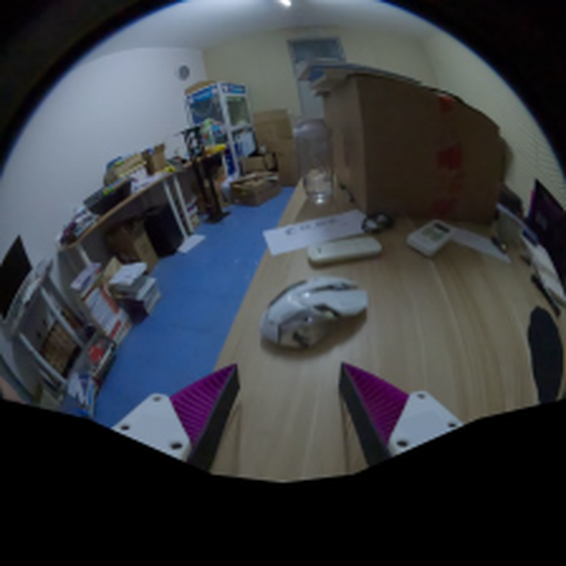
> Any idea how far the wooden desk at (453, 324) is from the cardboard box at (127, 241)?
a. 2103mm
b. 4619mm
a
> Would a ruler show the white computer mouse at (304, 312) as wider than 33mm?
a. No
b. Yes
b
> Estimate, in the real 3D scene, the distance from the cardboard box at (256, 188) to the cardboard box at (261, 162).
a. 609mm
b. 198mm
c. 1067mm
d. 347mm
a
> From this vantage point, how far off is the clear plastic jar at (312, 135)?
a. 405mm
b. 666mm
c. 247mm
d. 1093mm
a
